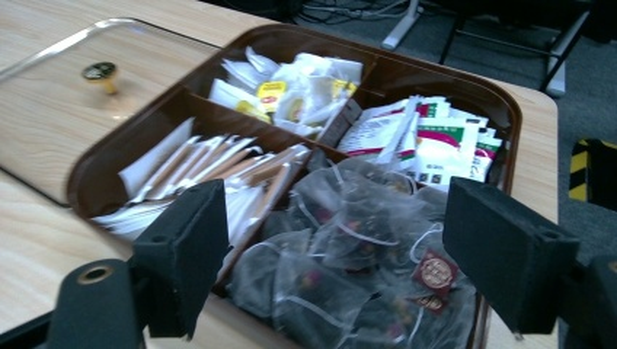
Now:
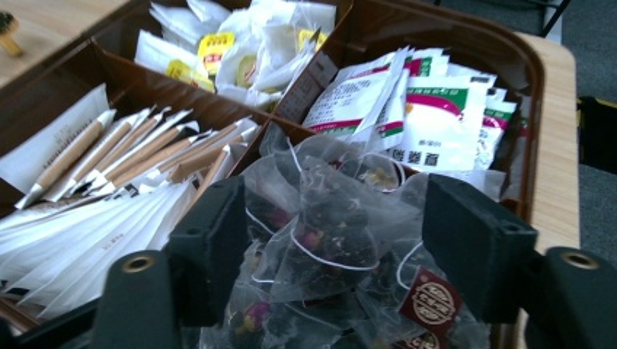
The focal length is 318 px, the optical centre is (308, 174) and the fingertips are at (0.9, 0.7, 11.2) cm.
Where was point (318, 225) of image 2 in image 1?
[355, 217]
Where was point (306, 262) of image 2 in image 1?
[347, 241]
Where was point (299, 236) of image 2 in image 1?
[343, 222]
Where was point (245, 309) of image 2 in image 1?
[303, 273]
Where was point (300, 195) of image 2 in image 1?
[340, 198]
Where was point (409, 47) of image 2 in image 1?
[419, 95]
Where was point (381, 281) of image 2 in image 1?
[399, 258]
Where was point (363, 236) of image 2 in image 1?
[387, 224]
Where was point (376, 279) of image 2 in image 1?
[395, 257]
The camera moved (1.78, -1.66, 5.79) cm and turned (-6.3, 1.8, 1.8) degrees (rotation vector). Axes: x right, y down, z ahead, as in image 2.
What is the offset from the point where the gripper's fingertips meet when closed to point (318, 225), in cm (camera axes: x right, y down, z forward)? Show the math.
Match in image 1: (355, 217)
Lens distortion: small
Without the rotation = (355, 217) rotated by (6.3, -1.8, -1.8) degrees = (345, 180)
Disparity in y = 180 - 225 = -45 px
Pixels from centre = 180 - 174 = 6 px
Depth = (focal length × move down - pixels from centre × move ahead) / disparity = (318 × (-1.66) - 6 × 5.79) / (-45) = (-527.88 - 34.74) / (-45) = -562.62 / (-45) = 12.5 cm
Right of the camera = (x - centre x) × depth / focal length = (318 - 308) × 12.5 / 318 = 0.4 cm
Down from the camera = (y - centre y) × depth / focal length = (225 - 174) × 12.5 / 318 = 2.0 cm
Offset = (right, down, depth) - fingertips = (0.4, 2.0, 12.5) - (0.9, 0.7, 11.2) = (-0.5, 1.3, 1.3) cm
If I closed now, would that point be between the fingertips? maybe
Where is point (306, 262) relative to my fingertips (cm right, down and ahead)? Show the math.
Match in image 1: (347, 241)
Lens distortion: small
Without the rotation = (347, 241) rotated by (6.3, -1.8, -1.8) degrees = (338, 204)
Disparity in y = 204 - 262 = -58 px
Pixels from centre = 204 - 174 = 30 px
Depth = (focal length × move down - pixels from centre × move ahead) / disparity = (318 × (-1.66) - 30 × 5.79) / (-58) = (-527.88 - 173.7) / (-58) = -701.58 / (-58) = 12.1 cm
Right of the camera = (x - centre x) × depth / focal length = (306 - 308) × 12.1 / 318 = -0.1 cm
Down from the camera = (y - centre y) × depth / focal length = (262 - 174) × 12.1 / 318 = 3.3 cm
Offset = (right, down, depth) - fingertips = (-0.1, 3.3, 12.1) - (0.9, 0.7, 11.2) = (-1.0, 2.6, 0.9) cm
If I closed now, would that point be between the fingertips? no
